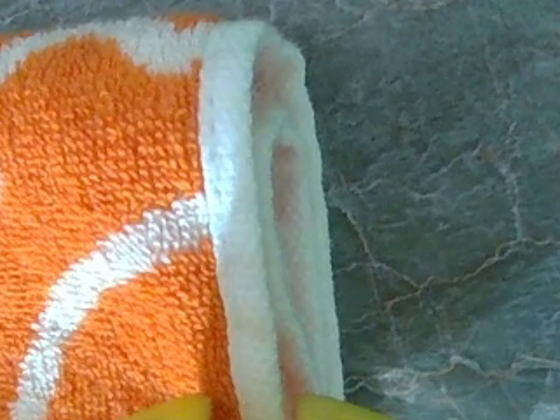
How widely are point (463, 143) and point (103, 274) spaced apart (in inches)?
2.21

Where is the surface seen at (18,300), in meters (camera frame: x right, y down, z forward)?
(-0.040, 0.014, 0.103)

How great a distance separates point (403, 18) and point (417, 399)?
0.062 meters

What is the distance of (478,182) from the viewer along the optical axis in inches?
4.12

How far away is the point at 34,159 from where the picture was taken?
3.53 inches

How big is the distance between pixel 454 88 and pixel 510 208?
0.020 metres

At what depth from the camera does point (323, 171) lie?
0.362 feet

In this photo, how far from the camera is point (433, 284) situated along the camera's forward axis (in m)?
0.111

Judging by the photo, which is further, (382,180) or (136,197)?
(382,180)

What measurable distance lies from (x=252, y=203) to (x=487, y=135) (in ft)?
0.135

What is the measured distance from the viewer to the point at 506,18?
0.098 meters

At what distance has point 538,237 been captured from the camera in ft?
0.343

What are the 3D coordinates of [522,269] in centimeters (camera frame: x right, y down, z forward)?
(3.7, 0.9, 10.6)

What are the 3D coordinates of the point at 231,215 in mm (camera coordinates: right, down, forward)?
(-6, 1, 82)

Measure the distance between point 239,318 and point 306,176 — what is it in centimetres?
2.4

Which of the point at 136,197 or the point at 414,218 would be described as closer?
the point at 136,197

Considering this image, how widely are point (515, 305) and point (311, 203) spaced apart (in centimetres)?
3.7

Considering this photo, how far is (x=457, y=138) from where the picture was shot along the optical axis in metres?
0.104

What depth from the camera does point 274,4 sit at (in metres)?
0.106

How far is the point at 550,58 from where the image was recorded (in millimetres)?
98
